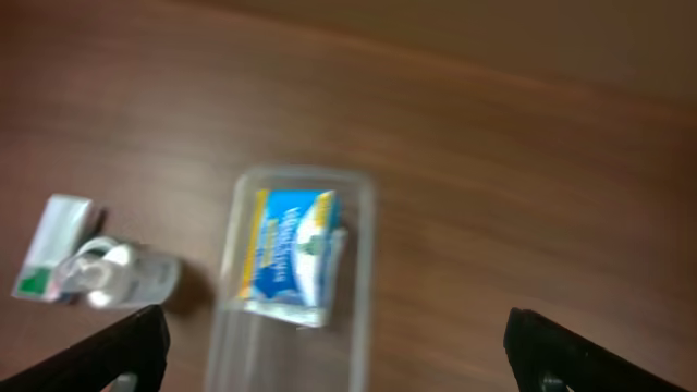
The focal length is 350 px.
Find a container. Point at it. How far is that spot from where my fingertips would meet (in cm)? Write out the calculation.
Where the fingertips would meet: at (344, 324), depth ≈ 9.5 cm
Container: at (269, 355), depth ≈ 39.0 cm
Ahead = object depth − fingertip depth = 39.0 − 9.5 = 29.5 cm
Right of the fingertips ≈ -8.4 cm
Down from the fingertips ≈ 14.4 cm
Distance = √(ahead² + right² + down²) = √(29.5² + (-8.4)² + 14.4²) = 33.9 cm
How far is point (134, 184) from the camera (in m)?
0.456
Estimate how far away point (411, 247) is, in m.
0.414
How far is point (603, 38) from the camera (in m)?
0.394
